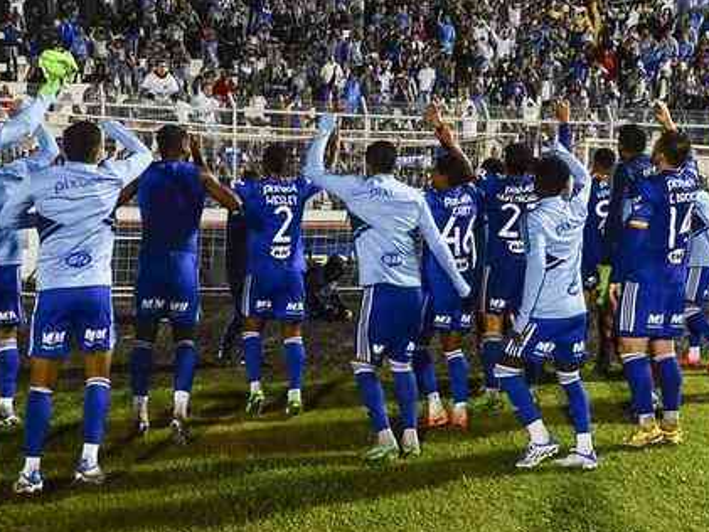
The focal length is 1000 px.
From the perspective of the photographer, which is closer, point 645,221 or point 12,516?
point 12,516

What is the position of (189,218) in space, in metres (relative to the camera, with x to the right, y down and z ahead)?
(-1.27, -0.37, 7.62)

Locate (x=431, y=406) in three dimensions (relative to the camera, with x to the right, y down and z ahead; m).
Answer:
(0.63, 1.15, 8.26)

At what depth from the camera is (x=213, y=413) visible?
28.1 feet

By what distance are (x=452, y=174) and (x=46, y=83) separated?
129 inches

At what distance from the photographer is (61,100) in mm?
18144

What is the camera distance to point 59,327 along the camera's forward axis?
20.7 ft

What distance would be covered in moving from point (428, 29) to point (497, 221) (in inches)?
910

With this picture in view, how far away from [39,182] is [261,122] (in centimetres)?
1115

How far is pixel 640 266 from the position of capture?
25.4 feet

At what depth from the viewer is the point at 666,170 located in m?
7.74

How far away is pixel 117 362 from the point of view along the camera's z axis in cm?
1042

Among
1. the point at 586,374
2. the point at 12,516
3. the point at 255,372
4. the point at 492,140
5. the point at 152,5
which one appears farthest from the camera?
the point at 152,5

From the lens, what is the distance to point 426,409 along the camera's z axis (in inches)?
329

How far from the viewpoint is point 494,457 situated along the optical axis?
24.7ft

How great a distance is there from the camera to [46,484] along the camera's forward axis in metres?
6.55

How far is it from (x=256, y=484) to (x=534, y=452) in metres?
1.99

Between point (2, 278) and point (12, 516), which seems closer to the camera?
point (12, 516)

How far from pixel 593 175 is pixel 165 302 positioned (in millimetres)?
4789

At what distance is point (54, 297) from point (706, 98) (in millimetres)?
23271

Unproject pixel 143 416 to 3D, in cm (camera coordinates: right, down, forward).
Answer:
(-166, 119, 780)

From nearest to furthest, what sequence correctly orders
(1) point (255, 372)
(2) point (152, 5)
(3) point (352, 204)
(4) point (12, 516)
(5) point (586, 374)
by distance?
1. (4) point (12, 516)
2. (3) point (352, 204)
3. (1) point (255, 372)
4. (5) point (586, 374)
5. (2) point (152, 5)

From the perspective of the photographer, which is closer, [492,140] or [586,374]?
[586,374]
